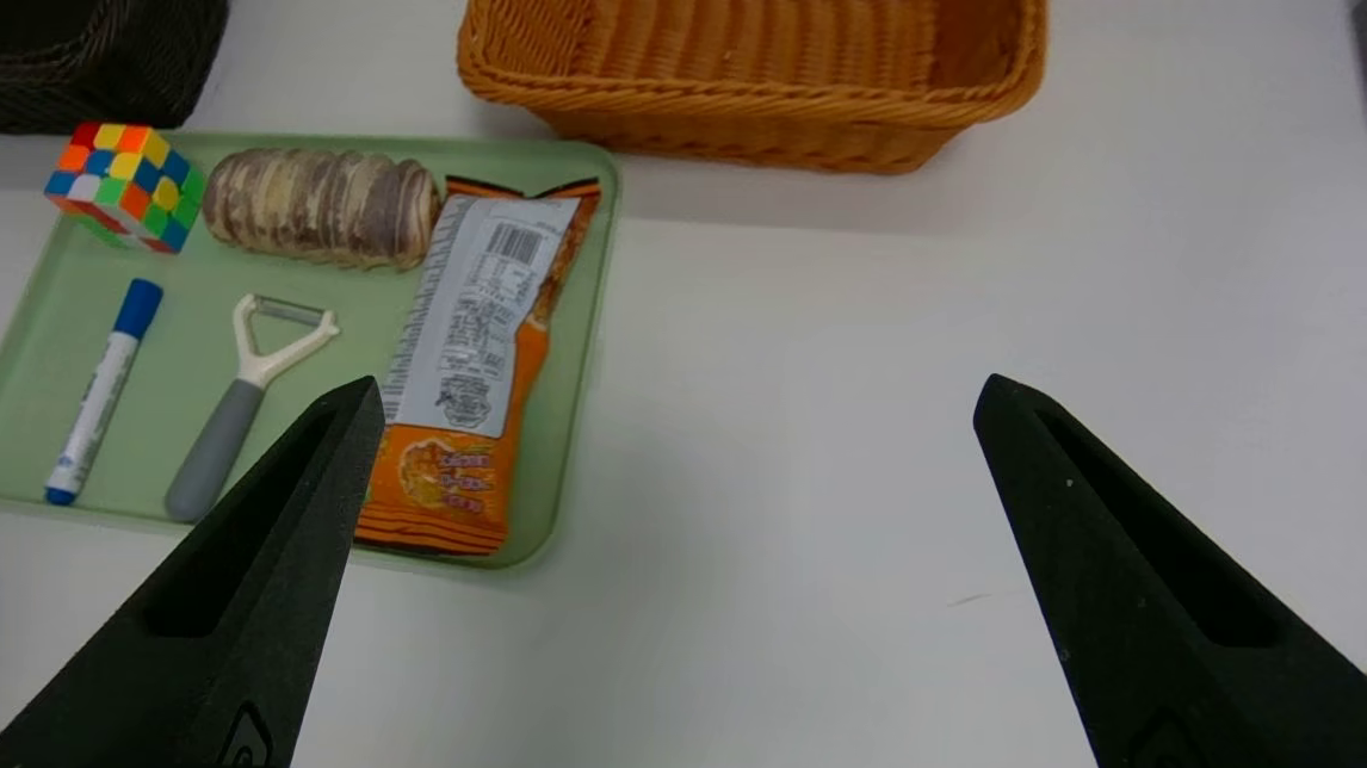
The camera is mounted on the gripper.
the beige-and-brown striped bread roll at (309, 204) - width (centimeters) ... 6.3
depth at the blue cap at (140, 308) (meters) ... 0.470
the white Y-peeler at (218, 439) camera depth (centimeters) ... 42.4
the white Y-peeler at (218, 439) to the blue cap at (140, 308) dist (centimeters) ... 11.7
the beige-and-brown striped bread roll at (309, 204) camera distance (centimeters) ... 44.3
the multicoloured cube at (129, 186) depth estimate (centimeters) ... 45.0
